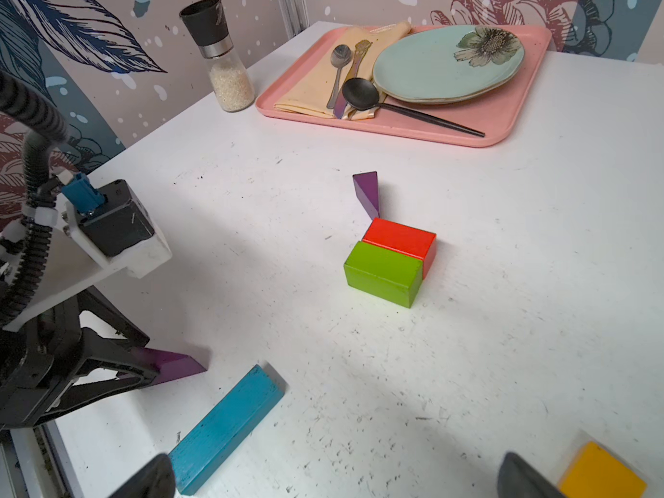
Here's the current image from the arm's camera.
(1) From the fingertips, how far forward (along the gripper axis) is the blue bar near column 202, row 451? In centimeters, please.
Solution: 9.4 centimetres.
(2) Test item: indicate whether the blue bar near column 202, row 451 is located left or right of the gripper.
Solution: Left.
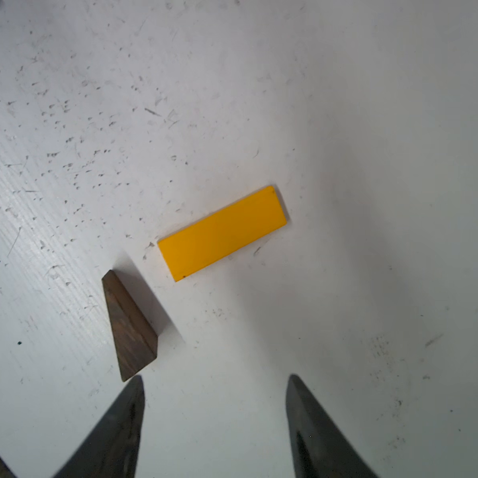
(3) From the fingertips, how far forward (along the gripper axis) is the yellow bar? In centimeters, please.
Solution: 10.2 centimetres.
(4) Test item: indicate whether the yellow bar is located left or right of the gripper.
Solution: Left.
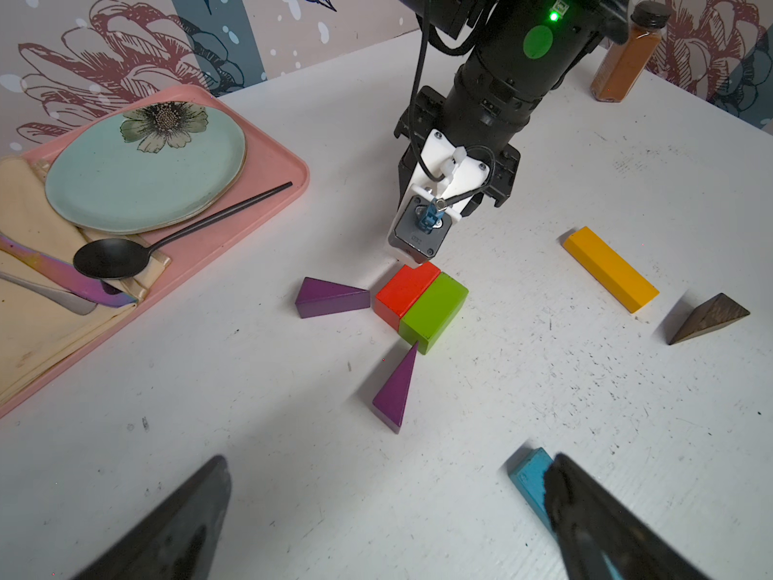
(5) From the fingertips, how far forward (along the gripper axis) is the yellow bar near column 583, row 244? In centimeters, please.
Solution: 25.4 centimetres.
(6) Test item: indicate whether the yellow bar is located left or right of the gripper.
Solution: Right.
